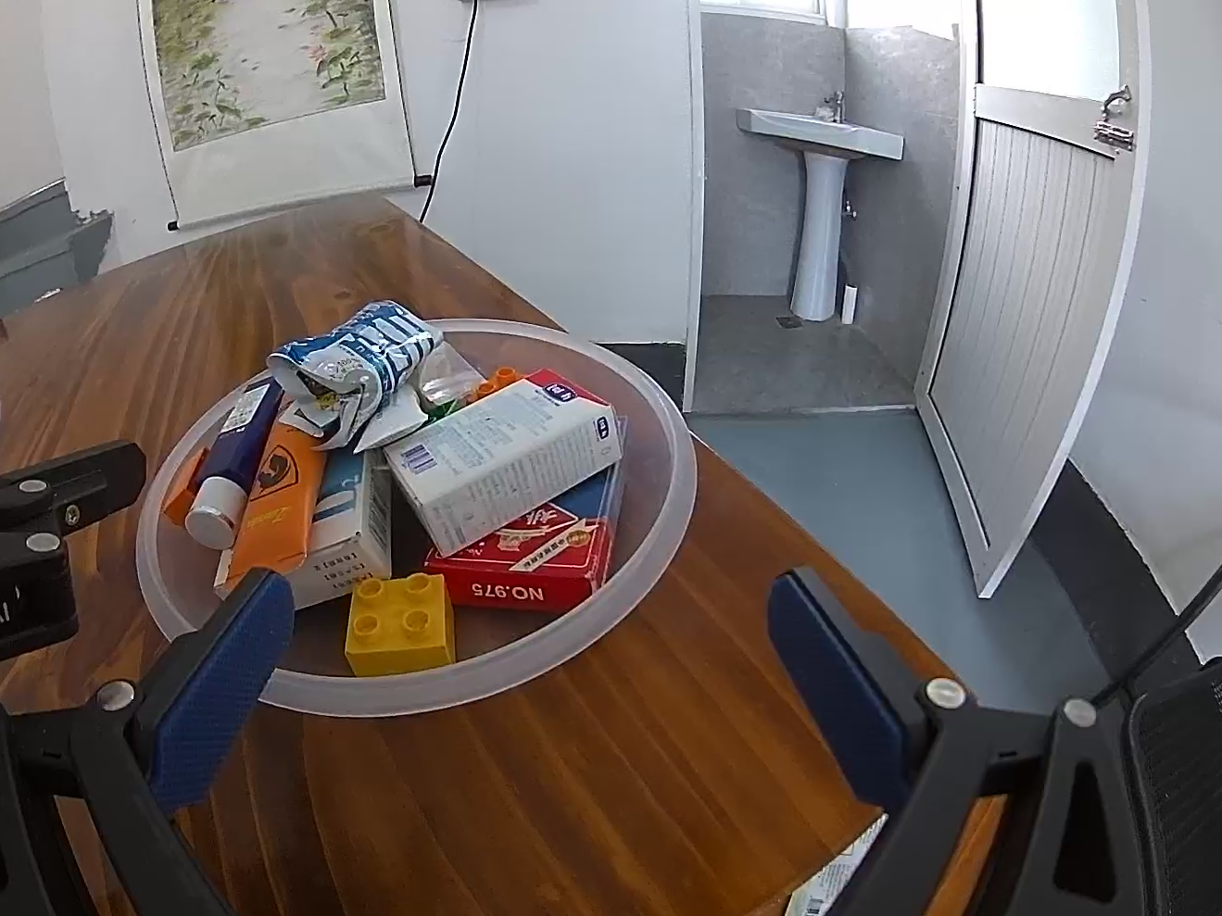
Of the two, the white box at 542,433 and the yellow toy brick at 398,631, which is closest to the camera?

yellow toy brick

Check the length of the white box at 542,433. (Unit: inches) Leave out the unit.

2.9

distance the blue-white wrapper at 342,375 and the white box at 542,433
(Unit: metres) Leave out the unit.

0.075

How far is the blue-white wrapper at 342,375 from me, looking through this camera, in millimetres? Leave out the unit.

199

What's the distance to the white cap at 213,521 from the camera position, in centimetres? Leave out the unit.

18.1

